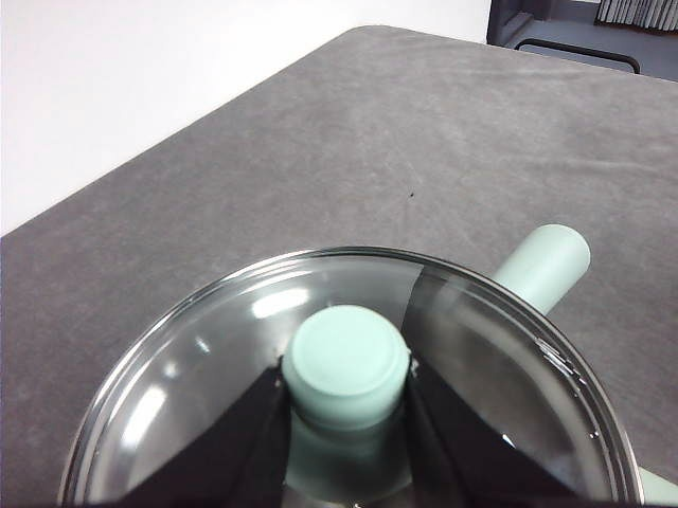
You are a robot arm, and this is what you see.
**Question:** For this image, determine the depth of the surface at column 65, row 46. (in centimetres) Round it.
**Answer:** About 43 centimetres from the camera.

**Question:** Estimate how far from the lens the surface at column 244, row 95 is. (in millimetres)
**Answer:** Roughly 624 millimetres.

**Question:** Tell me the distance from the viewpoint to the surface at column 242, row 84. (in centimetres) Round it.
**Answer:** About 63 centimetres.

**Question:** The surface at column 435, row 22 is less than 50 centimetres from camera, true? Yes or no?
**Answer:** no

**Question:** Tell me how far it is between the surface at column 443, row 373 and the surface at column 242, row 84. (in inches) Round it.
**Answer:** roughly 22 inches

